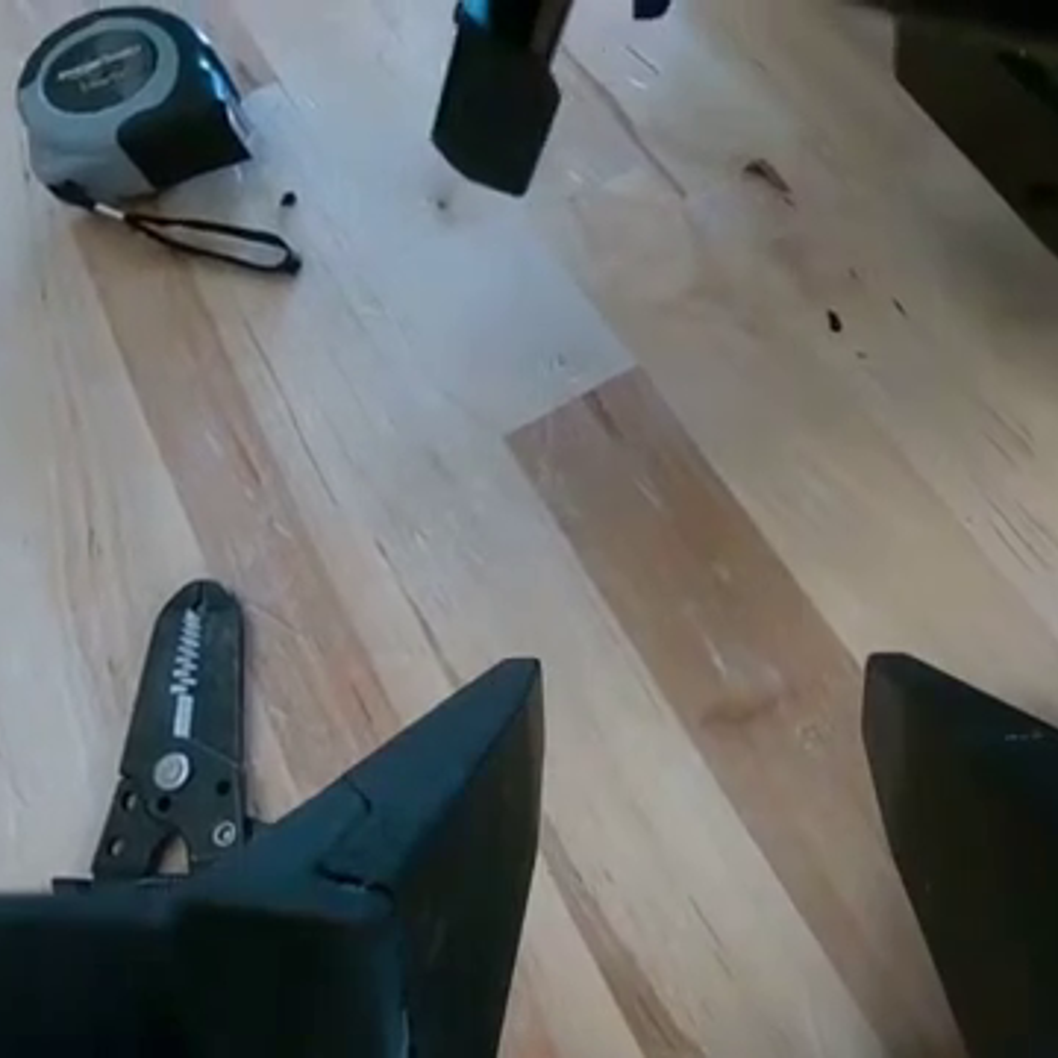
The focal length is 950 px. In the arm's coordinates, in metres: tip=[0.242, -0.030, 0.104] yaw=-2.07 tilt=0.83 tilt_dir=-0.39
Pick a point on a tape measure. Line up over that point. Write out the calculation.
Tape measure: at (130, 113)
Going straight down, the gripper lands at: (731, 844)
Offset right in the picture ≈ -0.175 m
Offset up in the picture ≈ 0.215 m
Picture right, in the arm's axes = (cos(yaw), sin(yaw)) = (cos(-2.07), sin(-2.07)) = (-0.479, -0.878)
Picture up, in the arm's axes = (-sin(yaw), cos(yaw)) = (0.878, -0.479)
Move = offset right × picture right + offset up × picture up = -0.175 × (-0.479, -0.878) + 0.215 × (0.878, -0.479) = (0.273, 0.051) m
Target = tip + move = (0.242, -0.030) + (0.273, 0.051) = (0.515, 0.021) m
Length of the move = √(0.273² + 0.051²) = 0.278 m
Already lined up (within 0.02 m)? 0.278 ≥ 0.02, so no
